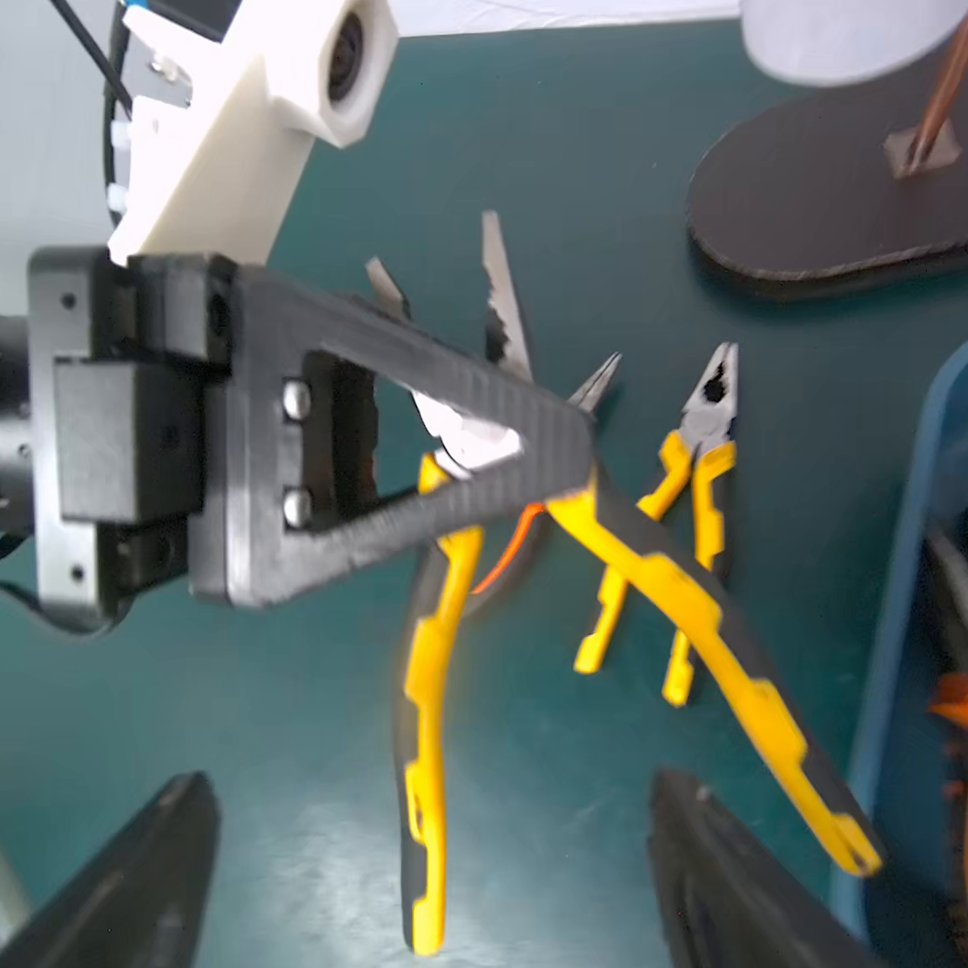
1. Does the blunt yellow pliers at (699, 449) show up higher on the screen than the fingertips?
yes
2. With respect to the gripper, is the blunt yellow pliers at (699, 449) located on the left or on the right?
right
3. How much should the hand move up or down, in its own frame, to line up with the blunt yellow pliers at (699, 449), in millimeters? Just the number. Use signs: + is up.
-23
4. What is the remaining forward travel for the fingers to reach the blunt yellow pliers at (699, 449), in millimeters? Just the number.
208
